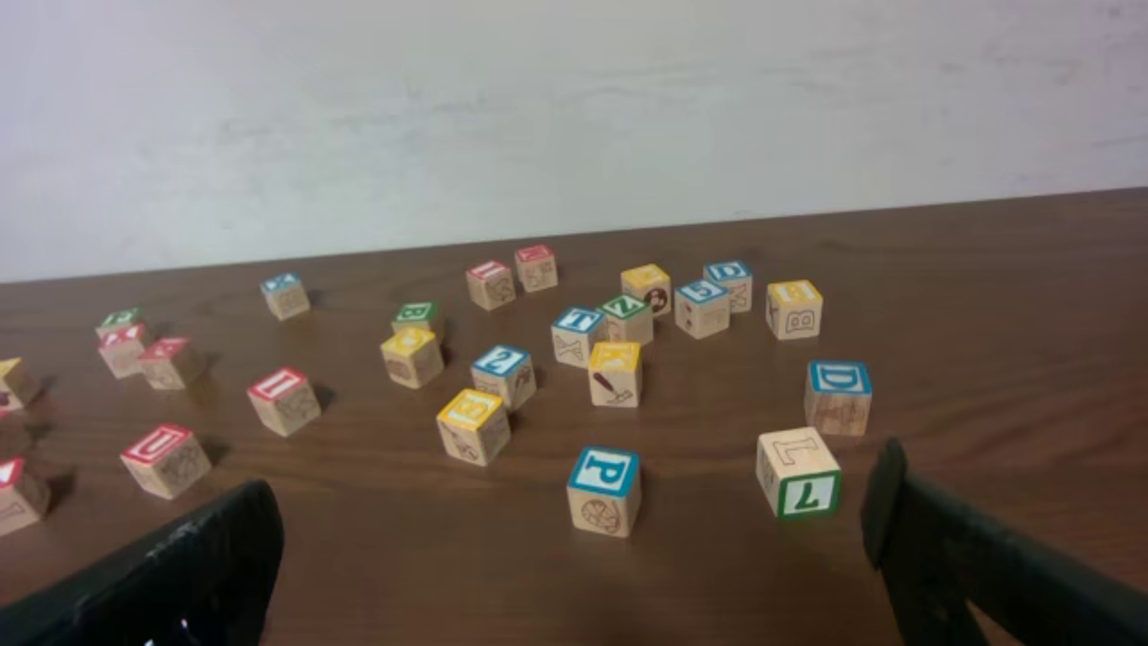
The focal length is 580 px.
Question: Determine whether the yellow-faced cube at x=472, y=419 is narrower than 8 cm. True or false?
Answer: true

Question: Find which of the green-lettered cube at x=799, y=472 and the yellow-faced cube at x=472, y=419 lies farther from the camera. Reply in plain English.
Answer: The yellow-faced cube is the farther one.

Question: Give me the depth of the red-faced cube at x=284, y=402. Use cm. A rough figure will do. Reply in plain English.
Answer: It's 38 cm away.

Question: Not the length, the width: how wide is the red-faced cube at x=284, y=402 (cm)? A rough figure will do. Reply in plain English.
Answer: roughly 4 cm

